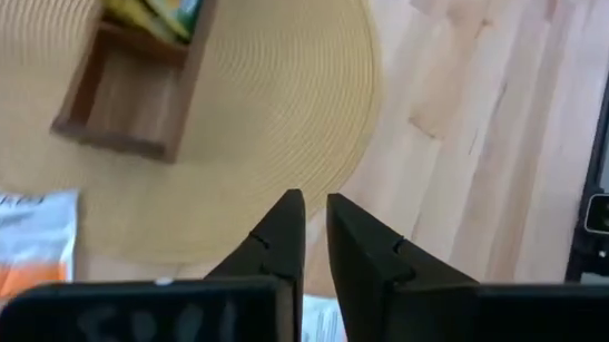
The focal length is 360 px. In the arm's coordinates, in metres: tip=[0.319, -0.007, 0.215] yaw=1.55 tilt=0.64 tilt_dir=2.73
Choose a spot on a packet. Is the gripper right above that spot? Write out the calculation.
Packet: pixel (22, 224)
Where the gripper would land: (232, 222)
Error right in the image ≈ -0.154 m
Error up in the image ≈ -0.002 m
Image right, in the arm's axes = (cos(yaw), sin(yaw)) = (cos(1.55), sin(1.55)) = (0.021, 1.000)
Image up, in the arm's axes = (-sin(yaw), cos(yaw)) = (-1.000, 0.021)
Move = error right · image right + error up · image up = -0.154 · (0.021, 1.000) + (-0.002) · (-1.000, 0.021) = (-0.001, -0.154) m
New position = tip + move = (0.319, -0.007) + (-0.001, -0.154) = (0.318, -0.161) m
Length of the move = √((-0.001)² + (-0.154)²) = 0.154 m
Lined up (within 0.02 m)? 0.154 ≥ 0.02, so no
